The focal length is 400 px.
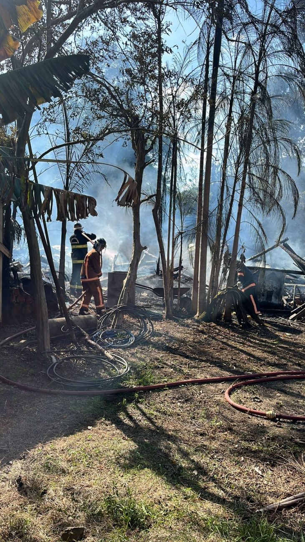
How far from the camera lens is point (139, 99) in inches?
356

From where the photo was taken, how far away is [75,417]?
4.28 metres

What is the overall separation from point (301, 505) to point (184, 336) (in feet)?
18.2

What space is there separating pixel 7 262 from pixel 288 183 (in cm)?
652

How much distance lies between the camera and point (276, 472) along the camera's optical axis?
10.7ft

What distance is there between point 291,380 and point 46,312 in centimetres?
380

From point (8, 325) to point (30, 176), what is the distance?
3494 mm

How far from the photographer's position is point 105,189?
27.2 meters

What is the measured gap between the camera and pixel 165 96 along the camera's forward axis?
9.08m

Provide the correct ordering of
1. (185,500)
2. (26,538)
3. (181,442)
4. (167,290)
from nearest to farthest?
(26,538), (185,500), (181,442), (167,290)

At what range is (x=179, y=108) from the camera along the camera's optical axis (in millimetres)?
8773

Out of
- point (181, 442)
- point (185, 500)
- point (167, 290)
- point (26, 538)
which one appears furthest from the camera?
point (167, 290)

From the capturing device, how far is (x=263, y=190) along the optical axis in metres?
9.27

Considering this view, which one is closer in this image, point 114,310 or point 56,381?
point 56,381

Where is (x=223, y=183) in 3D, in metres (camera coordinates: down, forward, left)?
(-2.08, 9.41, -1.68)

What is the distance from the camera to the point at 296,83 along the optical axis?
8758 millimetres

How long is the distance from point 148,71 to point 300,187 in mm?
20543

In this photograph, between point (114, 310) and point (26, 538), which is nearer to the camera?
point (26, 538)

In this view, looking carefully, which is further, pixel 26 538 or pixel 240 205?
pixel 240 205

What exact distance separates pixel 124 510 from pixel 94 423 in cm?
157

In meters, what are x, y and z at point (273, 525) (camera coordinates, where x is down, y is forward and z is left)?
(1.65, 2.55, -0.78)

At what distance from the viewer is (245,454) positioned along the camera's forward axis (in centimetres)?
354

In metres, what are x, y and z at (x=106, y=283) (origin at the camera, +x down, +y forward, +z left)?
(0.52, 16.30, 1.89)
